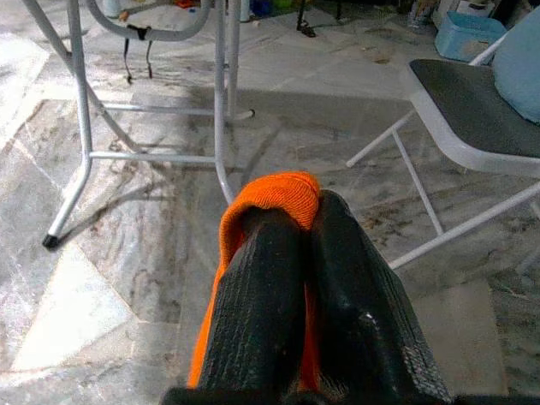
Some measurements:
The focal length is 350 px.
Q1. Along the viewing direction, how far away is the orange cloth at (274, 194)?
1. 0.139 m
2. 0.080 m
3. 0.241 m
A1. 2

Q2. Along the viewing direction, how far away is pixel (225, 137)?
1. 0.317 m
2. 0.613 m
3. 2.301 m
4. 1.188 m
A2. 4

Q3. Along the viewing direction, how far away is pixel (518, 389)?
1. 0.776 m
2. 1.308 m
A3. 1

Q4. Along the viewing direction, how far away is pixel (501, 206)?
1. 0.352 m
2. 0.767 m
3. 0.520 m
A4. 2

Q5. Along the viewing direction, how far away is pixel (109, 353)?
1. 2.756 m
2. 1.410 m
3. 5.387 m
4. 0.722 m
A5. 4

Q6. Along the viewing direction, how far away is pixel (18, 204)?
1. 1.415 m
2. 3.417 m
3. 2.199 m
4. 0.910 m
A6. 4

